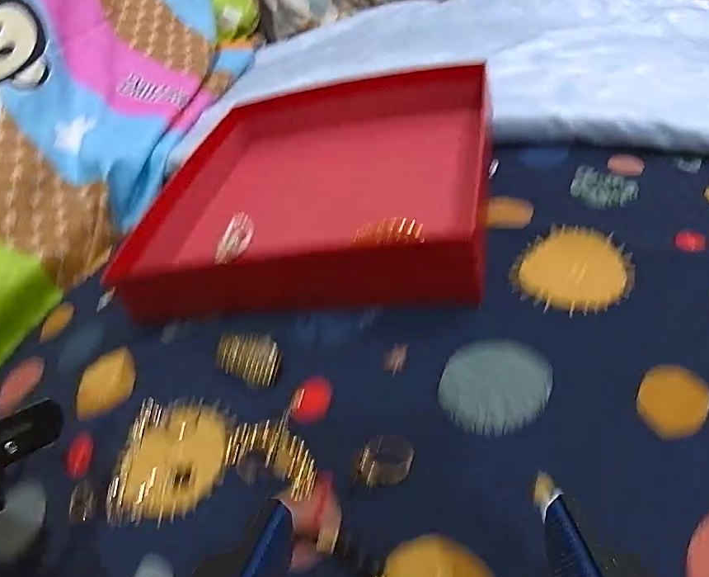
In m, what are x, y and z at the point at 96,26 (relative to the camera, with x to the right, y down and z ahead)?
(-0.396, -0.410, 0.630)

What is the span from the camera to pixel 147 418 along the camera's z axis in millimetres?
260

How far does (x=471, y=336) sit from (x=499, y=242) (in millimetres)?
85

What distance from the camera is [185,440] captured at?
241mm

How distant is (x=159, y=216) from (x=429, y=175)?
0.205m

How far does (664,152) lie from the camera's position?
383mm

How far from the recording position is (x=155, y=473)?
228mm

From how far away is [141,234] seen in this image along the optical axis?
13.92 inches

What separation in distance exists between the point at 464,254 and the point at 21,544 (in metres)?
0.279

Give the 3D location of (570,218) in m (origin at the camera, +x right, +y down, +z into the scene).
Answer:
(0.141, -0.051, 0.318)

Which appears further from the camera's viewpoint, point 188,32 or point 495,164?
point 188,32

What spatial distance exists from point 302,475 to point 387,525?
4.6cm

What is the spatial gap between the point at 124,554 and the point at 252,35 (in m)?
1.089

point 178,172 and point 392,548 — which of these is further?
point 178,172

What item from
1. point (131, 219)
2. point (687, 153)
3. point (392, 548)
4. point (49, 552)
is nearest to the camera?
point (392, 548)

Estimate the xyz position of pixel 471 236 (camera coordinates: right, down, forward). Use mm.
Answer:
(54, -25, 234)

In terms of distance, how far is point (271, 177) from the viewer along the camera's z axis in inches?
17.20

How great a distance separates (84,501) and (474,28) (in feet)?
3.025

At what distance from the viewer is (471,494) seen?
0.587 feet

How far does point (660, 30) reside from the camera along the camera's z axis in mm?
729

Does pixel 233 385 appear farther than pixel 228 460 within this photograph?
Yes

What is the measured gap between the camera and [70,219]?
0.479m

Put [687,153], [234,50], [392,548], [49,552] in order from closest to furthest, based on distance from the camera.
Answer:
[392,548]
[49,552]
[687,153]
[234,50]
